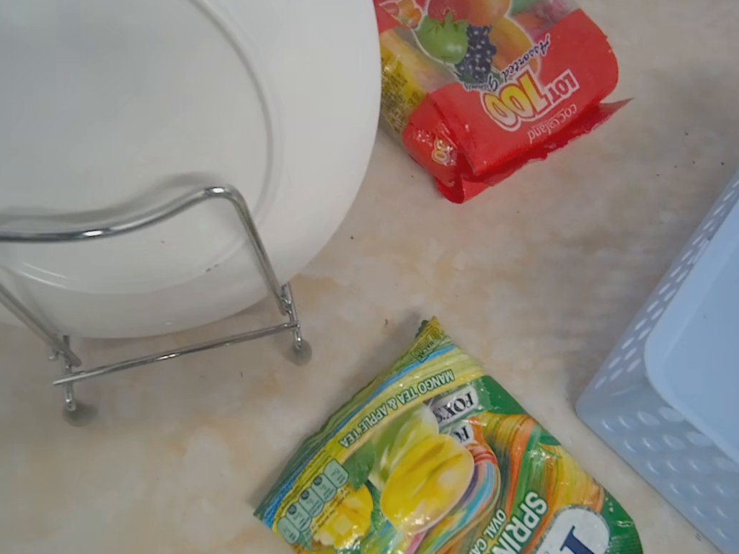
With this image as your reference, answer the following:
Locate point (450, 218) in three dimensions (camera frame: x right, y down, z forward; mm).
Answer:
(50, -33, 306)

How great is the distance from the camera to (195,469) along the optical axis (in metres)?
0.23

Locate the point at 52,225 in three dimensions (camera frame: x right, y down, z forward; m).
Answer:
(-0.106, -0.015, 0.156)

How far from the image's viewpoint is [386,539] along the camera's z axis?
221mm

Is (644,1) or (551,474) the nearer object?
(551,474)

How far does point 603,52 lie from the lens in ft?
1.00

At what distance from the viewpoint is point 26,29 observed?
4.79 inches

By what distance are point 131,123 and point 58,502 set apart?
0.18 metres

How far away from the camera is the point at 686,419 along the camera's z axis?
20.9 centimetres

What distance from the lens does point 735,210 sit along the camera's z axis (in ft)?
0.80

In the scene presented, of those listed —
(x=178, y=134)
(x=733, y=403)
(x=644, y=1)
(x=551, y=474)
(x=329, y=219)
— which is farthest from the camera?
(x=644, y=1)

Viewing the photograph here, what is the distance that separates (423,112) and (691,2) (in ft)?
0.99

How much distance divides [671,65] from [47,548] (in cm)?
49.8

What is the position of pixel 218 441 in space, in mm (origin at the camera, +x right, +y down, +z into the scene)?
(-77, 79, 239)

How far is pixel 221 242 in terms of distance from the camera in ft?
0.59

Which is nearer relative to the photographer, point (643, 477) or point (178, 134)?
point (178, 134)

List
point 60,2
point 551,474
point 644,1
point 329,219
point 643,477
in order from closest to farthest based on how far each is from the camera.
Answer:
1. point 60,2
2. point 329,219
3. point 551,474
4. point 643,477
5. point 644,1

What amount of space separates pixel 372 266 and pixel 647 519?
7.67 inches

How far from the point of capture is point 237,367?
25.4cm

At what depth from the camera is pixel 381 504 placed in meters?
0.22

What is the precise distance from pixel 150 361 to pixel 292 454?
0.08 metres

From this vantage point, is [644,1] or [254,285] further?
[644,1]

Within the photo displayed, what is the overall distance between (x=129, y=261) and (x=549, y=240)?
24.4cm
